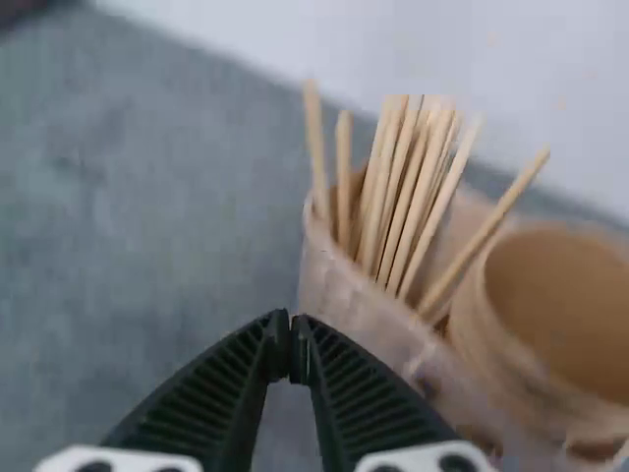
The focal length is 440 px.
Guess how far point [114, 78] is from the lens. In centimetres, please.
44.2 cm
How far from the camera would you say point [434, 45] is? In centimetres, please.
38.5 cm
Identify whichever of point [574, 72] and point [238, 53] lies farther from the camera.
point [238, 53]
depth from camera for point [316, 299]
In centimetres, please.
21.4 cm
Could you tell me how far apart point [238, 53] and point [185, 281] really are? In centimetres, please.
28.0 cm
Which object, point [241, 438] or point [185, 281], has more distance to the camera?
point [185, 281]
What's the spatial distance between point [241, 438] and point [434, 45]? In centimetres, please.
37.7 cm
